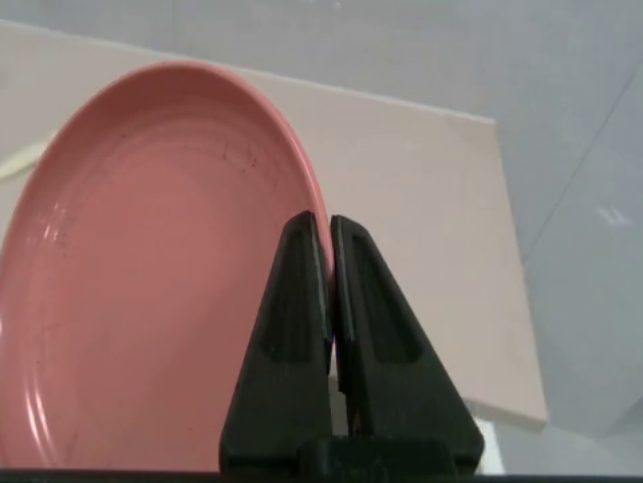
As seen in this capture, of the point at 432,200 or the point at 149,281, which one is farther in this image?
the point at 432,200

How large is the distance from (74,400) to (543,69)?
2.563ft

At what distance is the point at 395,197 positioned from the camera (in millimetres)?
578

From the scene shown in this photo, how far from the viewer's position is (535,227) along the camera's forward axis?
90.5 cm

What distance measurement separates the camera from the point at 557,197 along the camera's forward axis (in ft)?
2.81

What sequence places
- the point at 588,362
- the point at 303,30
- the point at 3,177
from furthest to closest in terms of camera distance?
the point at 588,362 > the point at 303,30 > the point at 3,177

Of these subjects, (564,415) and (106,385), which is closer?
(106,385)

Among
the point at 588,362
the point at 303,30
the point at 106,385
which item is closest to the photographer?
the point at 106,385

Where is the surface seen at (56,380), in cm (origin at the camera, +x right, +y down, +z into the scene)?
(-11.9, 6.3, 18.8)

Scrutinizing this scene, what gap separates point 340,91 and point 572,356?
0.87 m

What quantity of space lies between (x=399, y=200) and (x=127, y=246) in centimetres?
43.0

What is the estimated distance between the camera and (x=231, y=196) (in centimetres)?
16.6

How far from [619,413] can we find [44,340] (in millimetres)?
1442

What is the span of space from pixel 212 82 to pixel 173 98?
2.5 centimetres

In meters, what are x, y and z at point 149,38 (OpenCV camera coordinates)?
(-0.326, -0.386, 0.804)

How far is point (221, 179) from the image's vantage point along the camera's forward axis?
6.67 inches

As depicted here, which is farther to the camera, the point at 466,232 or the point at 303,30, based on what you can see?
the point at 303,30

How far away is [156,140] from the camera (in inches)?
7.35

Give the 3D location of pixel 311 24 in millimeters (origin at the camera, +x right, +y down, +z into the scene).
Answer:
(-17, -366, 734)

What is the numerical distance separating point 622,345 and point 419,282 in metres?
0.87

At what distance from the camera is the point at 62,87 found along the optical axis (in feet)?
2.31

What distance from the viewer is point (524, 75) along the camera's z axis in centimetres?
72.6

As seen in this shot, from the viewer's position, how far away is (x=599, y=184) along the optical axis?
82.3 centimetres
